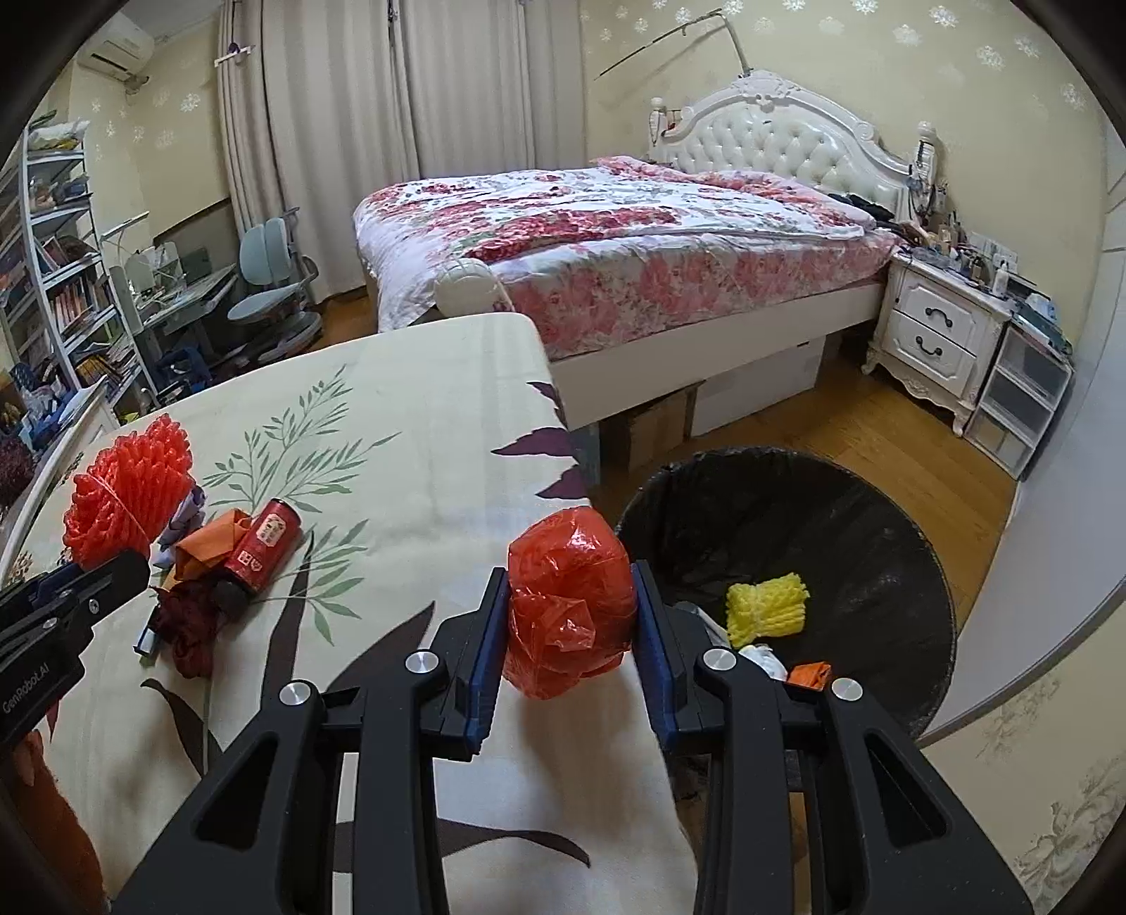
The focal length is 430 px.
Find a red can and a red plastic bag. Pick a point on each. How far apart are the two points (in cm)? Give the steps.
Red can: pixel (275, 528), depth ≈ 19.2 cm
Red plastic bag: pixel (572, 608), depth ≈ 9.3 cm
Offset in the image plane ≈ 15.8 cm
Depth offset = 19.2 - 9.3 = 9.9 cm
Total distance = √(offset in the image plane² + depth offset²) = √(15.8² + 9.9²) = 18.6 cm
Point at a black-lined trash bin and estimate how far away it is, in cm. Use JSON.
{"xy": [717, 519], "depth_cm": 37.2}
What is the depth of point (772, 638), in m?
0.31
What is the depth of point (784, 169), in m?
1.64
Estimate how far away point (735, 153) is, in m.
1.83
